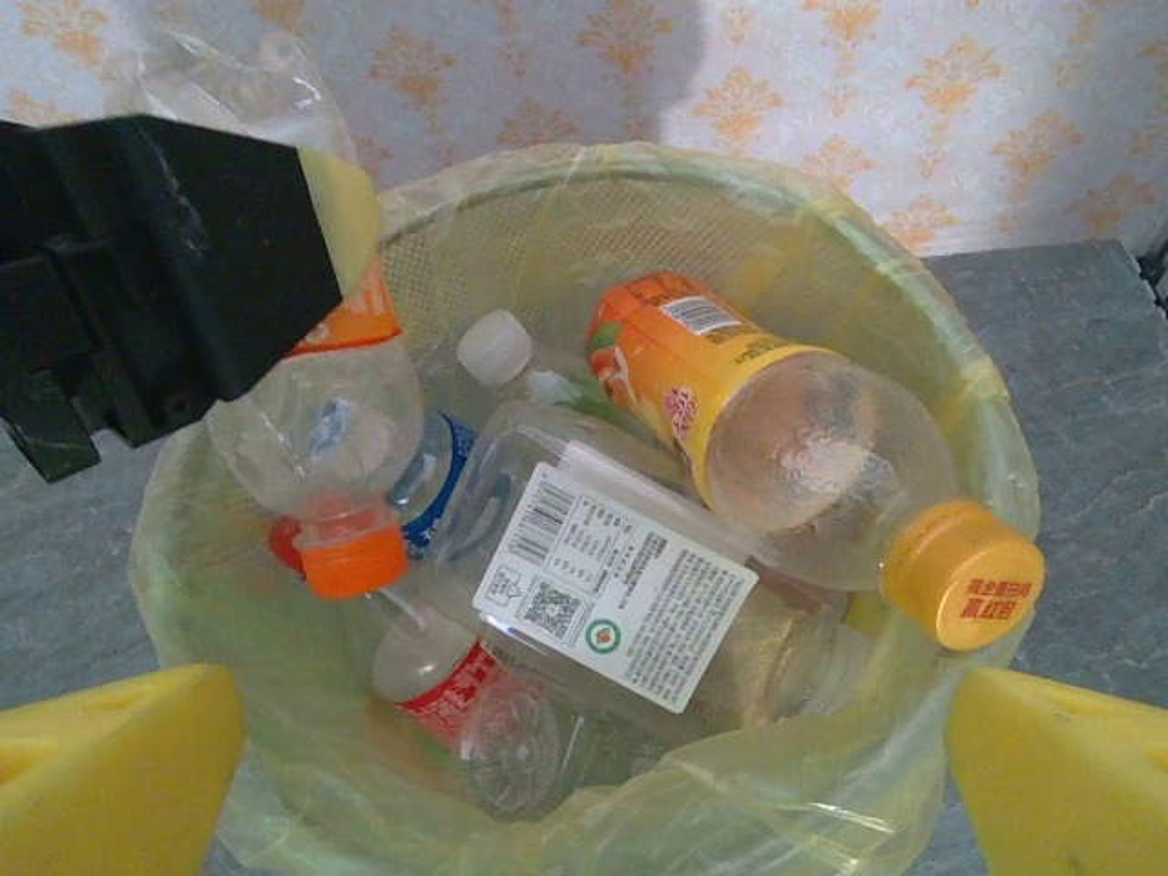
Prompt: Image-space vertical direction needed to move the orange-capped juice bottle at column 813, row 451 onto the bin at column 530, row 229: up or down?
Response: up

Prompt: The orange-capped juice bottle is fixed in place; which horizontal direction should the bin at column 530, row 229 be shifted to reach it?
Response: right

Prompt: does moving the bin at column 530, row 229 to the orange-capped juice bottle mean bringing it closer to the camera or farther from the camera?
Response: closer

